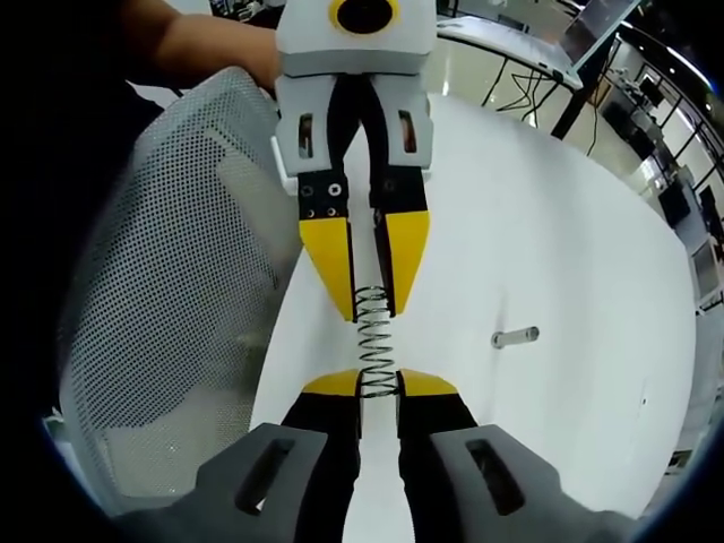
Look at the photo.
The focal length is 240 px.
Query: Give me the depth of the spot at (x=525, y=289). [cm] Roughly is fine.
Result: 22 cm
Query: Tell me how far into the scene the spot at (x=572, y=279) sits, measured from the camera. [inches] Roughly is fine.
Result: 9 in
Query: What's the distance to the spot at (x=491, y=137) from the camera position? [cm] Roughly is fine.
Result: 30 cm
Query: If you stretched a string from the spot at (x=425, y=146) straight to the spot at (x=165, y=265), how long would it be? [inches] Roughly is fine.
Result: 8 in
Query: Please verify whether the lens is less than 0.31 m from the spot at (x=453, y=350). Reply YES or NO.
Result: YES
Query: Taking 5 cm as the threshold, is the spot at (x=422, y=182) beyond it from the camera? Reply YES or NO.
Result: YES
